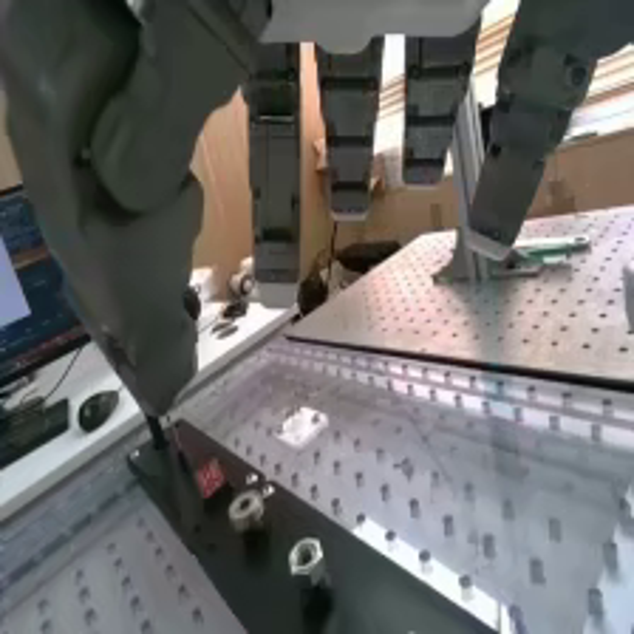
Input: What distance is the spot at (389, 162) from the camera at? A rough figure will do.
Output: 2.95 meters.
Input: Guess how far the spot at (318, 171) is from the lens. A rough figure will do.
Output: 3.45 meters.
Input: From this vantage point, how far off is the spot at (162, 420)? A rough figure will do.
Output: 0.49 meters.
Input: If you stretched a string from the spot at (241, 140) straight to the spot at (278, 457), how long would it be? A rough figure will do.
Output: 2.88 meters.
Input: Estimate the camera's range to the spot at (278, 457). A rough figure will do.
Output: 0.33 meters.
